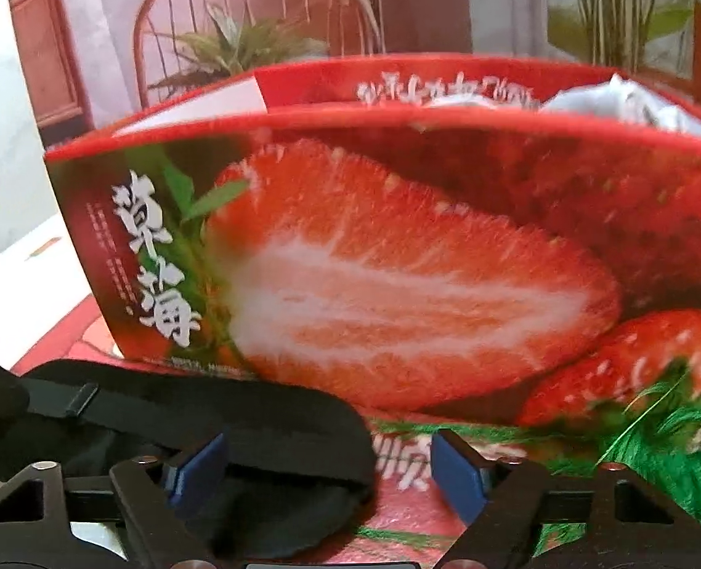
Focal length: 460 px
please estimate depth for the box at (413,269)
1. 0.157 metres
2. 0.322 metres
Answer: 1
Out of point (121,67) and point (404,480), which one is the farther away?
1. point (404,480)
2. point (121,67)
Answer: 2
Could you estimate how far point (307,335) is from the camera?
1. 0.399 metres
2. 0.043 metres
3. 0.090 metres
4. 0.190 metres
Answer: 4
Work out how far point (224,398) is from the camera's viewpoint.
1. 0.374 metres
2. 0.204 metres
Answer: 2
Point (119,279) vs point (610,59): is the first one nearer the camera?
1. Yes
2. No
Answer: 1
